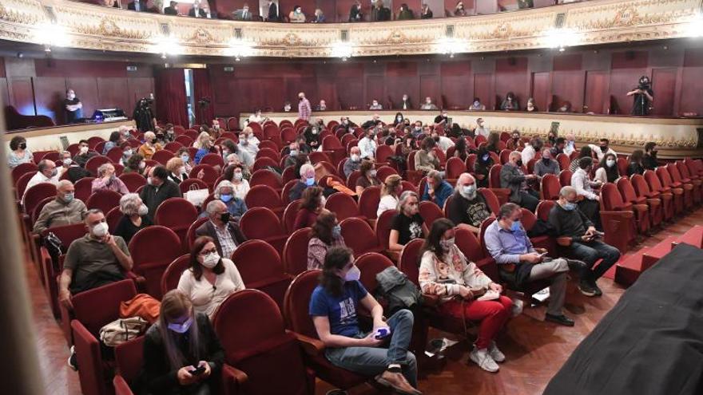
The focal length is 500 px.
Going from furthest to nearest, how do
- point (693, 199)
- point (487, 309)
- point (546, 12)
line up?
point (546, 12) > point (693, 199) > point (487, 309)

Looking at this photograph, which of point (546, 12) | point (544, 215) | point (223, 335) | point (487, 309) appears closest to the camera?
point (223, 335)

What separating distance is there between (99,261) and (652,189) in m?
7.72

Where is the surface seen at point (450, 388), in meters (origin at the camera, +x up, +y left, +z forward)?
(-1.38, -0.72, 3.62)

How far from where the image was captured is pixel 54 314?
4547 millimetres

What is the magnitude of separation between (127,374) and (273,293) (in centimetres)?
142

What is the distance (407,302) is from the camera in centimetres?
364

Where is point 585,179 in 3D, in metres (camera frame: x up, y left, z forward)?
(0.25, -3.15, 6.73)

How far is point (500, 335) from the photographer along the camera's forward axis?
4410 mm

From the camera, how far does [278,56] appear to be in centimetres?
1741

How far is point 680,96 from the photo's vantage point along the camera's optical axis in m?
13.0

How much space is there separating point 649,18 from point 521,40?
356 centimetres

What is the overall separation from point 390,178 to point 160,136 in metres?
7.70

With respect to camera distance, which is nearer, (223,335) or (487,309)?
(223,335)

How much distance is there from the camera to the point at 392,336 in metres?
3.30

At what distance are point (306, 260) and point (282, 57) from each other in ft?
46.8

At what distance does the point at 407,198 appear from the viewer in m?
4.84

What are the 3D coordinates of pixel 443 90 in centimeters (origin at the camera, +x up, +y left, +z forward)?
(405, -349, 1892)

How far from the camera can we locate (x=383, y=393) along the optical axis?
3.37 m

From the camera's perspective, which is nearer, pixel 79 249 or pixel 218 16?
pixel 79 249

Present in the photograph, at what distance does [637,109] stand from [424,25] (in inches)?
280

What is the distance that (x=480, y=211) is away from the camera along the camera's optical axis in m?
5.56

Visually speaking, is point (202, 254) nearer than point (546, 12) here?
Yes
